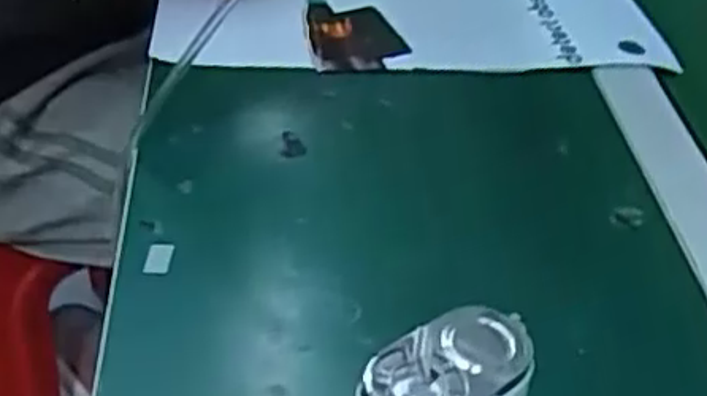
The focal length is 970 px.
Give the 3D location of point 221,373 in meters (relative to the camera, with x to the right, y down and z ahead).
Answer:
(-0.059, 0.078, 0.435)

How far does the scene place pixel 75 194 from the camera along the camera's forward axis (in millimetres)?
774

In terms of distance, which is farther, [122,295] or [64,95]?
[64,95]

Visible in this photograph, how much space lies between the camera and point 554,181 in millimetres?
573

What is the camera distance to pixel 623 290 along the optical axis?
0.532 meters

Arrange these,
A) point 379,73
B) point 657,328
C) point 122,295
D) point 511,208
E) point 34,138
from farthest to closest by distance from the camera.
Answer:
point 34,138, point 379,73, point 511,208, point 657,328, point 122,295

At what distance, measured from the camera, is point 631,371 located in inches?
20.76

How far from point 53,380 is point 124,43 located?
1.280 ft

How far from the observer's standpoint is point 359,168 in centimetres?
58.3

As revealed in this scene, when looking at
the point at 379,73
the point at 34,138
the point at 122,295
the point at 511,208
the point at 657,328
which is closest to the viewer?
the point at 122,295

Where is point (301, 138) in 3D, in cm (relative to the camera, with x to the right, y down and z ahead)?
(-3.1, -3.6, 59.3)

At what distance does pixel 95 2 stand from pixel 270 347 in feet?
1.509

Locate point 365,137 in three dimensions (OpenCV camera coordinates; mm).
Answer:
(7, -38, 604)

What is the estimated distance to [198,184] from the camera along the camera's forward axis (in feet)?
1.749

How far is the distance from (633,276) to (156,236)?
0.257 m

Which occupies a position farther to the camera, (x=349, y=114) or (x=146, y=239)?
(x=349, y=114)

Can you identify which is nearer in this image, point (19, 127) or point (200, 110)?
point (200, 110)

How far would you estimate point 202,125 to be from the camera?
0.577 m

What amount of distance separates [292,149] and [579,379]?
0.676 ft

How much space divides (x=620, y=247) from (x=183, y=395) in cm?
25.5

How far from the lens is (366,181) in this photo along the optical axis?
0.577 metres

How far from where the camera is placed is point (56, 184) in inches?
30.35

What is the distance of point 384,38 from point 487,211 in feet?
0.538
